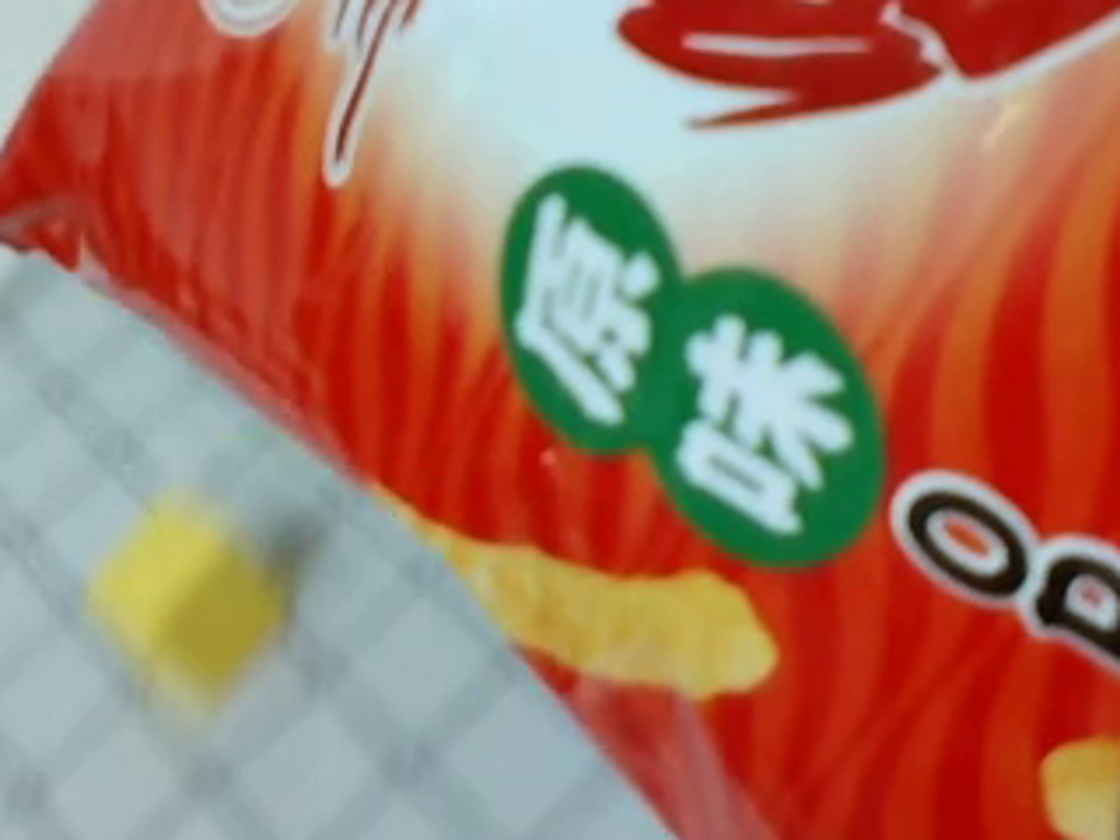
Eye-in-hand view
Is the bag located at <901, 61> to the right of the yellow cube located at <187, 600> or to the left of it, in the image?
Right.
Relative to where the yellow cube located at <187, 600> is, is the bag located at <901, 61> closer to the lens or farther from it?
Closer.
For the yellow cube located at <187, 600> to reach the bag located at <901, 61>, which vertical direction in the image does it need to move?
Up.
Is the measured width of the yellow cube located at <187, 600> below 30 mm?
No.
